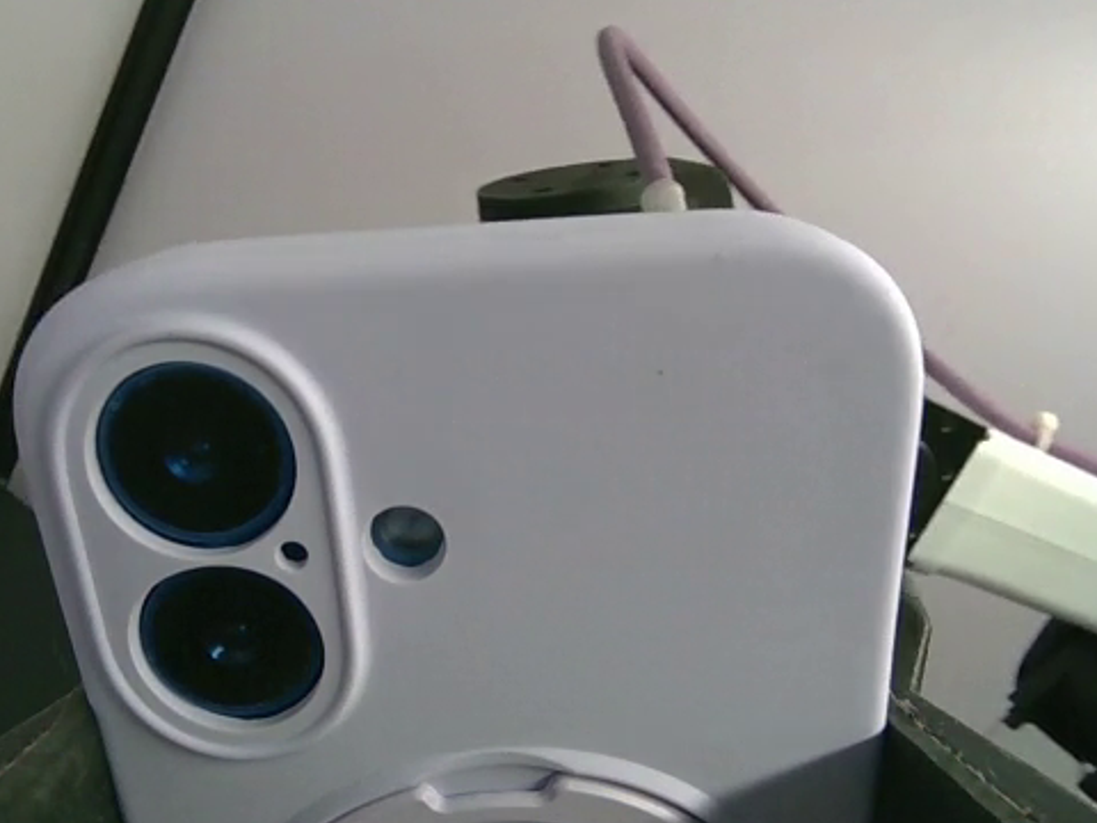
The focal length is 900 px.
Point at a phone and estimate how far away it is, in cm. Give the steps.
Position in the image: (476, 547)
Edges: (60, 590), (897, 590)
Size in the image = 897 − 60 = 837 px
Physical size ≈ 7.6 cm
Distance = focal length × physical size ÷ size in the image = 900 × 7.6 ÷ 837 = 8.2 cm
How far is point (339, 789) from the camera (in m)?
0.088
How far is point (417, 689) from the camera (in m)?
0.085
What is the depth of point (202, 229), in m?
0.827
